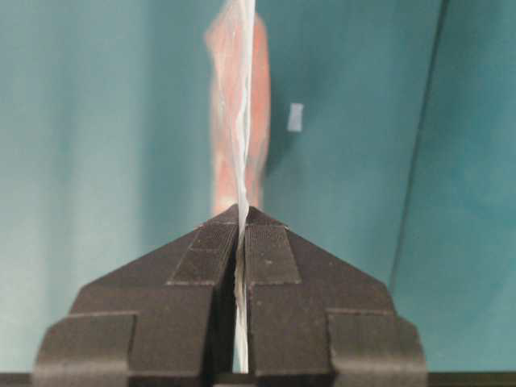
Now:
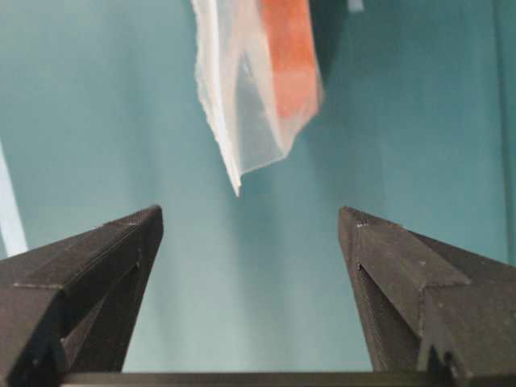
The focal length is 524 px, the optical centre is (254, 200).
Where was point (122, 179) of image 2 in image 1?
[41, 240]
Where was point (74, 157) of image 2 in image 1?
out of view
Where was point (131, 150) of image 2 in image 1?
[55, 215]
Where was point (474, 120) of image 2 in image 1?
[383, 246]
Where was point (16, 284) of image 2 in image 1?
on the gripper
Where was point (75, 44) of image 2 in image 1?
[13, 104]
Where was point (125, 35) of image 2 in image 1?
[69, 107]
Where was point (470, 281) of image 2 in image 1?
on the gripper
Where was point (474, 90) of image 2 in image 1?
[389, 221]
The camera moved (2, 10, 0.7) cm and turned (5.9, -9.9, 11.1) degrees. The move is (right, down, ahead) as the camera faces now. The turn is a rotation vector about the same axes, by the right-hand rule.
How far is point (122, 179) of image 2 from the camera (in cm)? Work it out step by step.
Match in image 1: (41, 240)
Lens distortion: small
With the camera's turn undone = (41, 240) rotated by (-5.9, 9.9, -11.1) degrees = (154, 322)
Disparity in y = 322 - 179 = 143 px
Pixels from centre = 322 - 200 = 122 px
Depth = (focal length * move down - pixels from centre * move ahead) / disparity = (524 * 10 - 122 * 0.7) / 143 = (5240 - 85.4) / 143 = 5154.6 / 143 = 36.0 cm
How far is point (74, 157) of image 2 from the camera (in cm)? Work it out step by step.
Match in image 1: out of view, so can't triangulate
Estimated depth ~ 35.7 cm
